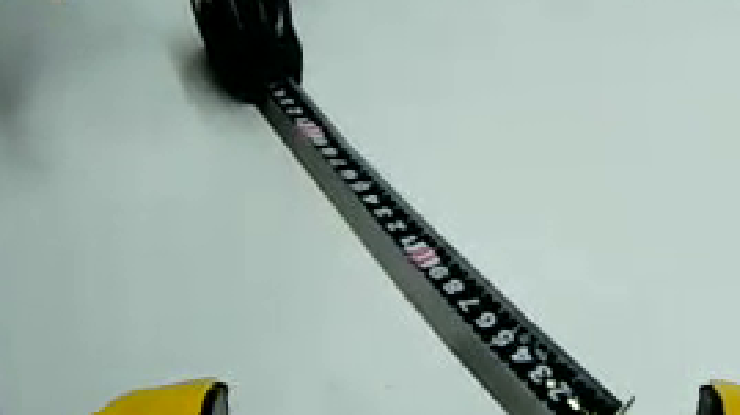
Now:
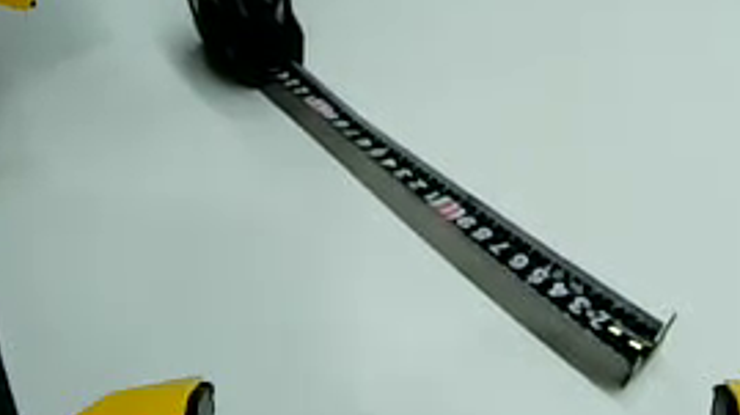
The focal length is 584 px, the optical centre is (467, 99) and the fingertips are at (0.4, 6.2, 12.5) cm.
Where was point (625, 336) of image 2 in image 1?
[582, 412]
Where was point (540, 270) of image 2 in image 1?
[506, 332]
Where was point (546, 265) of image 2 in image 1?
[512, 327]
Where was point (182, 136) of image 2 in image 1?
[177, 146]
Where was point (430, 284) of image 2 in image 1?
[402, 327]
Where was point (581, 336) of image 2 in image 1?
[538, 408]
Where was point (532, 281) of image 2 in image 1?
[495, 344]
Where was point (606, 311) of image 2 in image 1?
[567, 383]
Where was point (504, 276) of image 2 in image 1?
[469, 335]
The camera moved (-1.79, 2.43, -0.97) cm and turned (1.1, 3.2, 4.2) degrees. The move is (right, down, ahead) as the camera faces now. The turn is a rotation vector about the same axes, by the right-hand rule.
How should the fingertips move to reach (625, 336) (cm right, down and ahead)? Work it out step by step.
Match in image 1: (582, 412)
Lens distortion: too large to triangulate
Estimated depth ≈ 18.5 cm
Right of the camera ≈ 5.5 cm
Down from the camera ≈ 8.2 cm
From the fingertips = (right, down, depth) - fingertips = (5.5, 8.2, 18.5) - (0.4, 6.2, 12.5) = (5.1, 2.0, 6.0) cm
Would closing now pinch that exact spot? no
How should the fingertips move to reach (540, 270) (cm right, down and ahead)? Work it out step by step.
Match in image 1: (506, 332)
Lens distortion: too large to triangulate
Estimated depth ≈ 21.2 cm
Right of the camera ≈ 2.8 cm
Down from the camera ≈ 6.4 cm
From the fingertips = (right, down, depth) - fingertips = (2.8, 6.4, 21.2) - (0.4, 6.2, 12.5) = (2.4, 0.2, 8.7) cm
Would closing now pinch that exact spot? no
